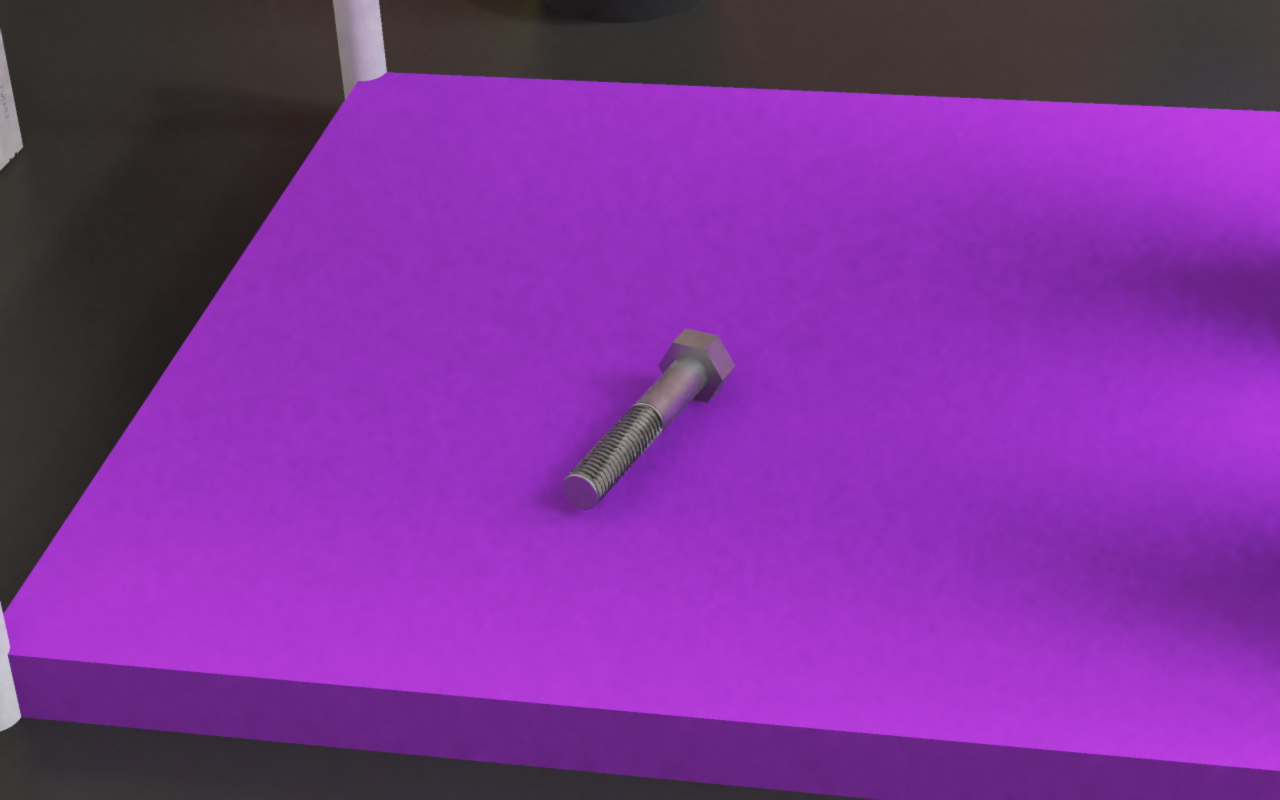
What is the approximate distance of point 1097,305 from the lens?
22.78 inches

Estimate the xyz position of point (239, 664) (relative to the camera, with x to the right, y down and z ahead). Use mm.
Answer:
(-71, 47, 490)

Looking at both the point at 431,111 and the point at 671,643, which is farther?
the point at 431,111

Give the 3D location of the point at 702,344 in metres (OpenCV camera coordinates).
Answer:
(0.012, -0.011, 0.550)

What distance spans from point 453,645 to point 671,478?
6.3 cm

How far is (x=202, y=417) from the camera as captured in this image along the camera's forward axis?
1.838ft

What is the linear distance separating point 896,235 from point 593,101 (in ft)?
0.328

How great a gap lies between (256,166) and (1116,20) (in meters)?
0.228

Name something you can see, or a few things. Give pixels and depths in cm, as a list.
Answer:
- bolt (653,412): 53.6 cm

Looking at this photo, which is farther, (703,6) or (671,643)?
(703,6)

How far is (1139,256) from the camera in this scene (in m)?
0.595

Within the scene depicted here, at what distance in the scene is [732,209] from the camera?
0.623 metres

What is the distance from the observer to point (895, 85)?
2.308ft

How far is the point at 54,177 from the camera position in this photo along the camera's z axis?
2.248ft

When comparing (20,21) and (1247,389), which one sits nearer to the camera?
(1247,389)

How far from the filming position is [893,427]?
54.3 centimetres

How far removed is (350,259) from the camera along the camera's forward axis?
613 mm

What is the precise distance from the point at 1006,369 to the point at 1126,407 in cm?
2.7
